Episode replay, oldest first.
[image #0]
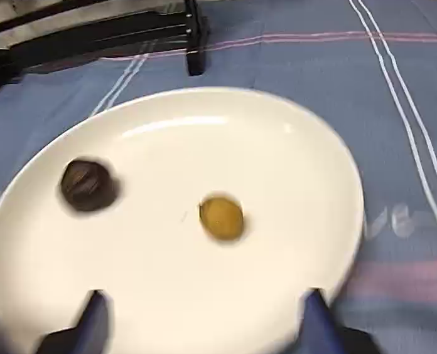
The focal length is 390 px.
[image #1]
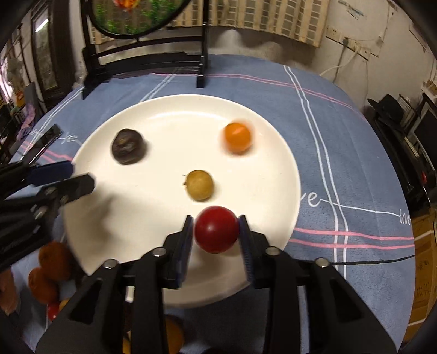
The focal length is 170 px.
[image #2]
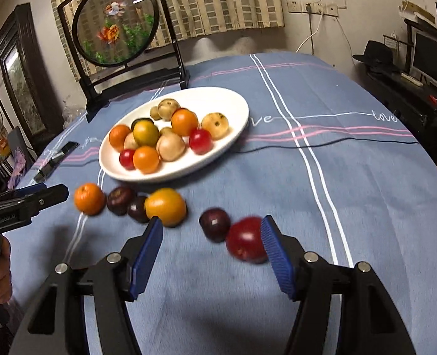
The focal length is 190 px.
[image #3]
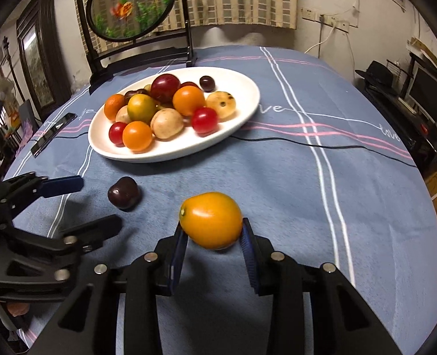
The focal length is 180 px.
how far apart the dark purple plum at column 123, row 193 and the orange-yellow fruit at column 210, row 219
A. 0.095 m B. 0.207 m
A
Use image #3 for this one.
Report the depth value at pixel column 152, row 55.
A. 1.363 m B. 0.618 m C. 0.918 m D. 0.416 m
D
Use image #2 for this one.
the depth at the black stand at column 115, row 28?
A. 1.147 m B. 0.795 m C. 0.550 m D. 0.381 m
D
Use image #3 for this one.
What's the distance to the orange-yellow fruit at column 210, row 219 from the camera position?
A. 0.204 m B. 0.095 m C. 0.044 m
B
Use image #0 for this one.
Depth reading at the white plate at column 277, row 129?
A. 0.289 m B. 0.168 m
A
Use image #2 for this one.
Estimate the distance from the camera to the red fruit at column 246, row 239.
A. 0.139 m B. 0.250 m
A
